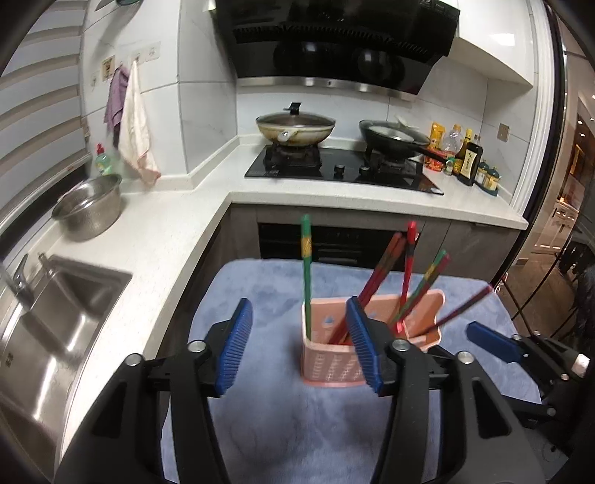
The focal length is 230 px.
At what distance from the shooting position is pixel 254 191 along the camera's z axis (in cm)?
68.3

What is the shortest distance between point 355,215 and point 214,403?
65.3 cm

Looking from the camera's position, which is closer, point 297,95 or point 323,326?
point 323,326

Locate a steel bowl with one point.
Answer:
(89,209)

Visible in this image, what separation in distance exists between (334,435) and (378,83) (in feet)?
4.05

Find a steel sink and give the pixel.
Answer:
[56, 317]

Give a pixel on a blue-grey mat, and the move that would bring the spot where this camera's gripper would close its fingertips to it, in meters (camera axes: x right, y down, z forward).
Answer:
(260, 298), offset (-0.073, 0.076, 0.306)

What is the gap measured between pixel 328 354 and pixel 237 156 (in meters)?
0.95

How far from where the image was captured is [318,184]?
0.74m

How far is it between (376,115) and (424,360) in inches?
48.81

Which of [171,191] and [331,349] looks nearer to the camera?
[331,349]

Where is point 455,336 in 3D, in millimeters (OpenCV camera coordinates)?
(307, 184, 340)

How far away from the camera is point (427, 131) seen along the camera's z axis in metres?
1.04

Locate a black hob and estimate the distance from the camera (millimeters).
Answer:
(335, 168), 788 millimeters

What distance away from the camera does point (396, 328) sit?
0.871 ft

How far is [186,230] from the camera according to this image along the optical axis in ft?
1.68

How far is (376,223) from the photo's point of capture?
2.466 ft

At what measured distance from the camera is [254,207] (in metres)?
0.73

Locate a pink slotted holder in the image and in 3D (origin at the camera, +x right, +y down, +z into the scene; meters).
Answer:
[335, 359], at (0.041, 0.130, 0.226)

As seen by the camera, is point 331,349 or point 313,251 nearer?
point 331,349

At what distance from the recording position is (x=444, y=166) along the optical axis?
0.99 metres

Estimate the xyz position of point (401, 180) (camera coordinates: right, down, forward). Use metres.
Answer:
(0.406, -0.238, 0.809)
